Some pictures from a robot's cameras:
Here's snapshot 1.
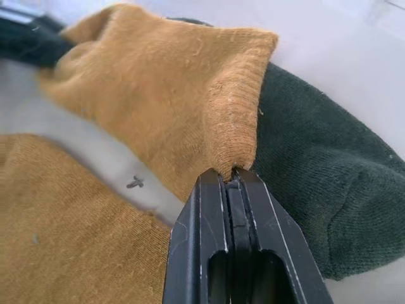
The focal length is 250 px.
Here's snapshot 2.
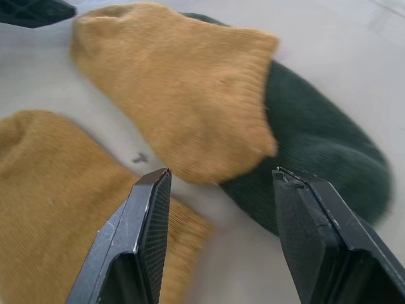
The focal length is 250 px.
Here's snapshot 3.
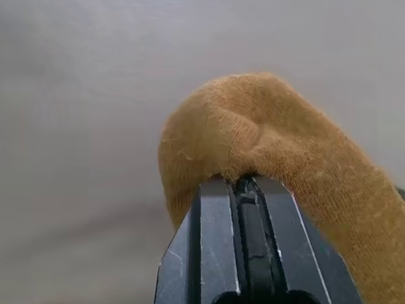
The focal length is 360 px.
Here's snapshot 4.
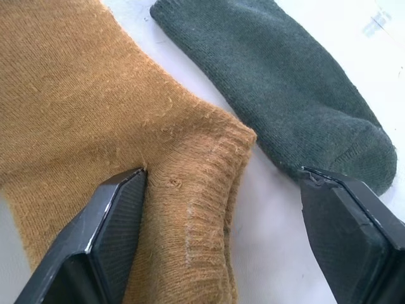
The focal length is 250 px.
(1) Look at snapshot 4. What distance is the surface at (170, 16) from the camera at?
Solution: 0.139 metres
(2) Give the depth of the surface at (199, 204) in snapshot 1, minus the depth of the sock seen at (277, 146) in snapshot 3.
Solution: -0.040 metres
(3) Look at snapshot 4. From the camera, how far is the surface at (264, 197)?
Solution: 0.116 metres
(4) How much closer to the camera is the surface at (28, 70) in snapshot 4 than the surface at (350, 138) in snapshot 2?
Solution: 0.032 metres
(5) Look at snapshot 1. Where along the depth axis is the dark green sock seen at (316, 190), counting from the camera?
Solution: 0.101 metres
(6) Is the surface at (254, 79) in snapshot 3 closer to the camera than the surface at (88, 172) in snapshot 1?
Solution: Yes
